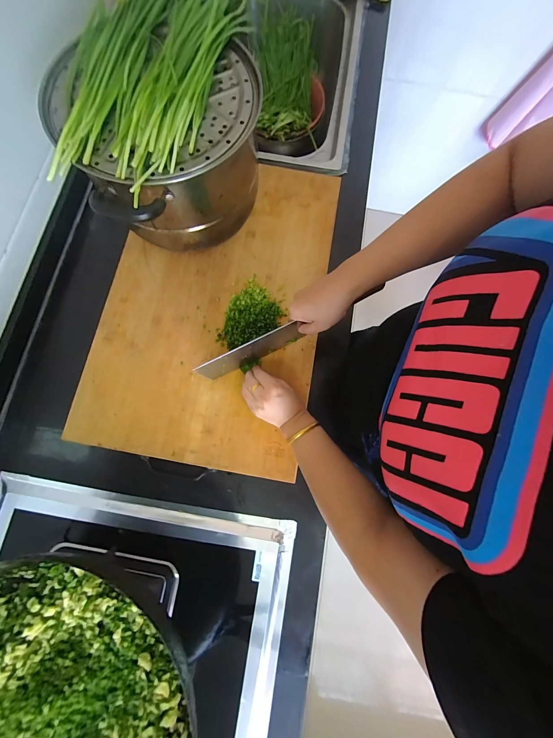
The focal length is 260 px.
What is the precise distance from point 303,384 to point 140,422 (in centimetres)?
27.6

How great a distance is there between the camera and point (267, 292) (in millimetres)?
489

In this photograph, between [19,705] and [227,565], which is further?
[227,565]

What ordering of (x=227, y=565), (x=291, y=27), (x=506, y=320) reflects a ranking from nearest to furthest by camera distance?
1. (x=506, y=320)
2. (x=227, y=565)
3. (x=291, y=27)

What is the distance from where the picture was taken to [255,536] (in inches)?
16.35

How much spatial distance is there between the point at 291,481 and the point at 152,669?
0.853 feet

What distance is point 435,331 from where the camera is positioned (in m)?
0.201

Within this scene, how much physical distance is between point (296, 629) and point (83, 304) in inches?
28.43

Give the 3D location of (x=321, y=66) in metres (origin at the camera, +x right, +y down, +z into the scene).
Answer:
(0.130, -0.864, 0.755)

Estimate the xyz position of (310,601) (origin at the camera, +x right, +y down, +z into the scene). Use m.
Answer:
(0.054, 0.363, 0.413)

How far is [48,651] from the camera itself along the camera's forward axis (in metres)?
0.303

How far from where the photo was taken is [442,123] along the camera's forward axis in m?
1.082

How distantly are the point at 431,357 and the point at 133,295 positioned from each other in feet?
1.605

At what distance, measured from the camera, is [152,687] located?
0.970ft

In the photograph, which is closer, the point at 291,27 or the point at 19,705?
the point at 19,705

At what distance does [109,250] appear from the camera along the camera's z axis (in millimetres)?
567

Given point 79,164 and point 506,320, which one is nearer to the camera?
point 506,320

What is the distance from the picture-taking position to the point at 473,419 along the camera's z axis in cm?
16.5

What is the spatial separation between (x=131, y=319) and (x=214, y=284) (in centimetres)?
16.3

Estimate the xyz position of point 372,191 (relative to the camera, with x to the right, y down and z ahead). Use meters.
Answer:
(0.490, -0.904, 1.347)

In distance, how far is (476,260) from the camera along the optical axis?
19.0 centimetres

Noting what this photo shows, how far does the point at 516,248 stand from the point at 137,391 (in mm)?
487

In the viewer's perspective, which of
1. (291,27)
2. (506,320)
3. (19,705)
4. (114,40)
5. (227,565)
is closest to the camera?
(506,320)
